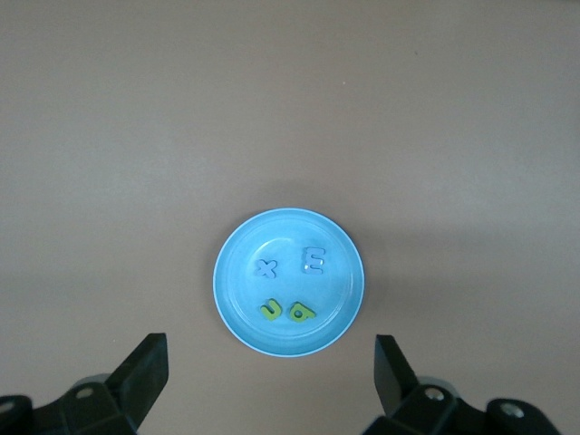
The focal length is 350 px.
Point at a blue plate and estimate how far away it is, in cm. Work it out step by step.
Location: (288, 274)
Edge pixels: (214, 282), (363, 282)
Size in the image = 363 − 214 = 149 px
True size ≈ 19.9 cm
Depth = focal length × true size ÷ size in the image = 350 × 19.9 ÷ 149 = 46.7 cm
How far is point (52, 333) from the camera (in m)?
0.477
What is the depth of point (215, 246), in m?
0.484
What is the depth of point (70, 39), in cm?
45.8
